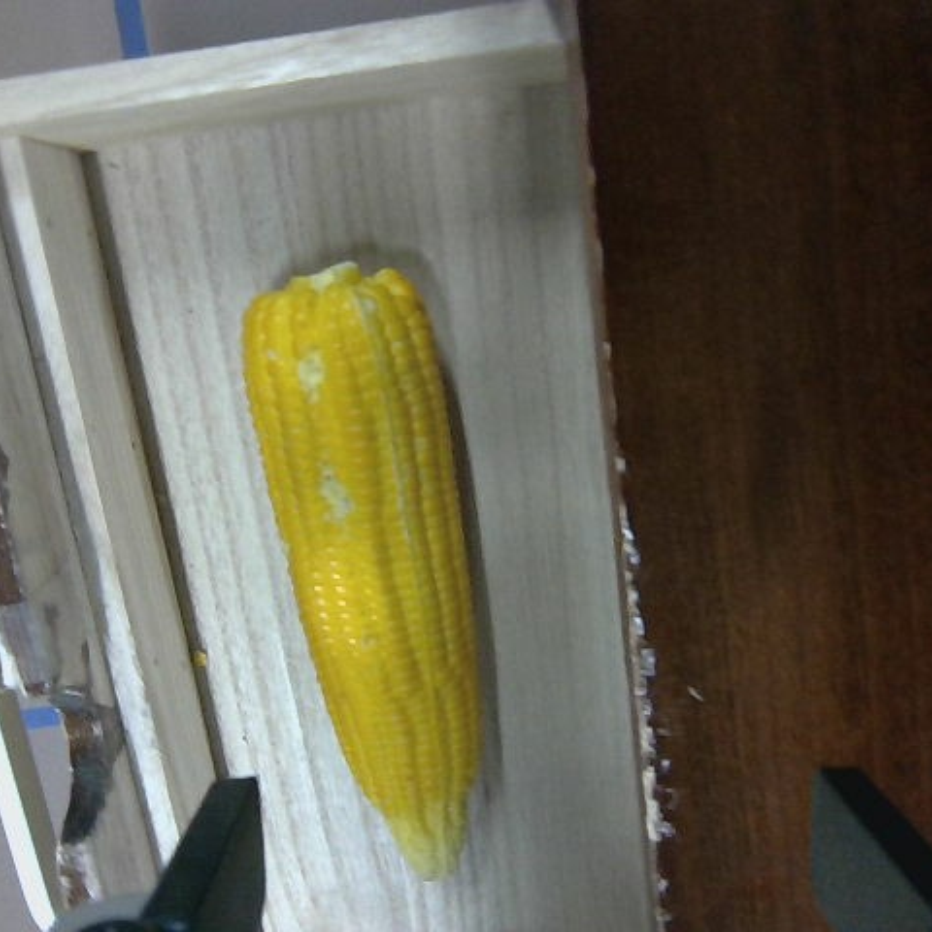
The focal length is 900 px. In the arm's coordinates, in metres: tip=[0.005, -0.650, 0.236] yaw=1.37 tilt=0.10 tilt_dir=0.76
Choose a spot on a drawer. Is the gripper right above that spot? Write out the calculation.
Drawer: at (183, 389)
Spot straight below the gripper: (476, 614)
Offset right in the picture ≈ -0.082 m
Offset up in the picture ≈ 0.064 m
Picture right, in the arm's axes = (cos(yaw), sin(yaw)) = (cos(1.37), sin(1.37)) = (0.199, 0.980)
Picture up, in the arm's axes = (-sin(yaw), cos(yaw)) = (-0.980, 0.199)
Move = offset right × picture right + offset up × picture up = -0.082 × (0.199, 0.980) + 0.064 × (-0.980, 0.199) = (-0.079, -0.068) m
Target = tip + move = (0.005, -0.650) + (-0.079, -0.068) = (-0.074, -0.718) m
Distance to move = √((-0.079)² + (-0.068)²) = 0.104 m
Lined up (within 0.02 m)? 0.104 ≥ 0.02, so no
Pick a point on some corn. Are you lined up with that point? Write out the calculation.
Corn: at (367, 622)
Spot straight below the gripper: (476, 614)
Offset right in the picture ≈ -0.030 m
Offset up in the picture ≈ 0.005 m
Picture right, in the arm's axes = (cos(yaw), sin(yaw)) = (cos(1.37), sin(1.37)) = (0.199, 0.980)
Picture up, in the arm's axes = (-sin(yaw), cos(yaw)) = (-0.980, 0.199)
Move = offset right × picture right + offset up × picture up = -0.030 × (0.199, 0.980) + 0.005 × (-0.980, 0.199) = (-0.011, -0.028) m
Target = tip + move = (0.005, -0.650) + (-0.011, -0.028) = (-0.006, -0.678) m
Distance to move = √((-0.011)² + (-0.028)²) = 0.030 m
Lined up (within 0.02 m)? 0.030 ≥ 0.02, so no
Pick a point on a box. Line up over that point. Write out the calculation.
Box: at (843, 389)
Spot straight below the gripper: (476, 614)
Offset right in the picture ≈ 0.071 m
Offset up in the picture ≈ 0.068 m
Picture right, in the arm's axes = (cos(yaw), sin(yaw)) = (cos(1.37), sin(1.37)) = (0.199, 0.980)
Picture up, in the arm's axes = (-sin(yaw), cos(yaw)) = (-0.980, 0.199)
Move = offset right × picture right + offset up × picture up = 0.071 × (0.199, 0.980) + 0.068 × (-0.980, 0.199) = (-0.053, 0.083) m
Target = tip + move = (0.005, -0.650) + (-0.053, 0.083) = (-0.048, -0.567) m
Distance to move = √((-0.053)² + 0.083²) = 0.098 m
Lined up before moving (within 0.02 m)? 0.098 ≥ 0.02, so no
